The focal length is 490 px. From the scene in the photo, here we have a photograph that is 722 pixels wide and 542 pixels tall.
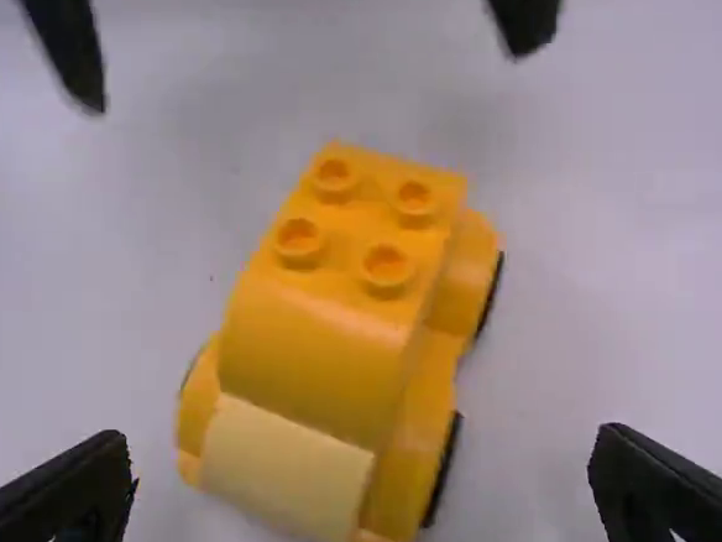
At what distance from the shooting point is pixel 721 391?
0.437 feet

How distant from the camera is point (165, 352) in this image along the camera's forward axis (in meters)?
0.140

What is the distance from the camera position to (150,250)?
0.160m

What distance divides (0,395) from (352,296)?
0.113m

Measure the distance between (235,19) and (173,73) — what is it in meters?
0.049

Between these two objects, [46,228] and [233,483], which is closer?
[233,483]

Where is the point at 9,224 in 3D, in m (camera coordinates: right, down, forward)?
(-0.122, -0.016, 0.166)

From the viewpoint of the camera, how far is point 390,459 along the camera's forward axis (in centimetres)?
9.4

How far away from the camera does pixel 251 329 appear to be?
8.6cm

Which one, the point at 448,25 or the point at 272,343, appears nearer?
the point at 272,343

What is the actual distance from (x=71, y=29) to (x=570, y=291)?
14.3 centimetres

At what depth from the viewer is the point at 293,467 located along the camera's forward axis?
0.290 ft

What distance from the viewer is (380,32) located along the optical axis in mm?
232

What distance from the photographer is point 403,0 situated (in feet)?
0.816

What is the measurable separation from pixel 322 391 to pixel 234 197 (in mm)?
108

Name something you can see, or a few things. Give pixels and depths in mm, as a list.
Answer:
- yellow car [334, 345]: 83 mm

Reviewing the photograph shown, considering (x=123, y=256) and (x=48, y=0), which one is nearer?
(x=48, y=0)

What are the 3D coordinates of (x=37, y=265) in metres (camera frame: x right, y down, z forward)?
(-0.106, -0.002, 0.157)
